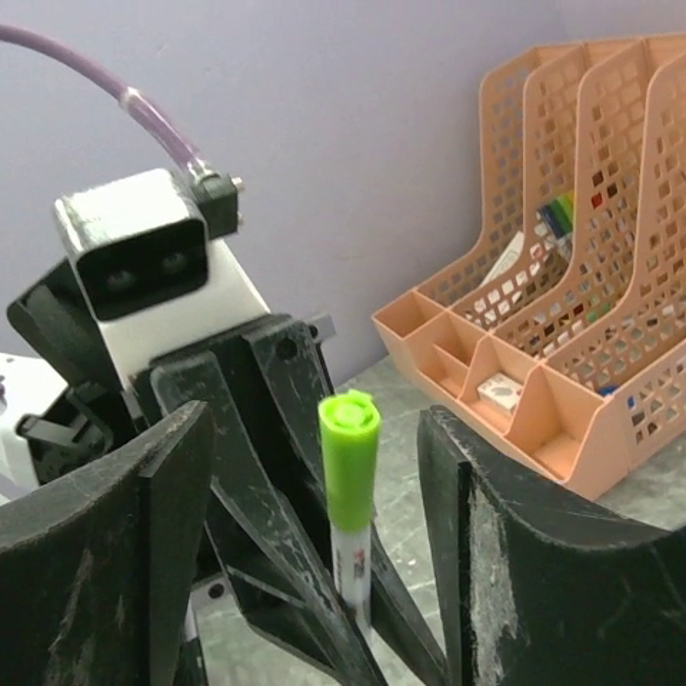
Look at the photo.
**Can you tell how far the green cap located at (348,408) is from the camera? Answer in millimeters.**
Roughly 121 millimeters

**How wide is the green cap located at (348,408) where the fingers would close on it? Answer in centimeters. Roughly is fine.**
Roughly 1 centimeter

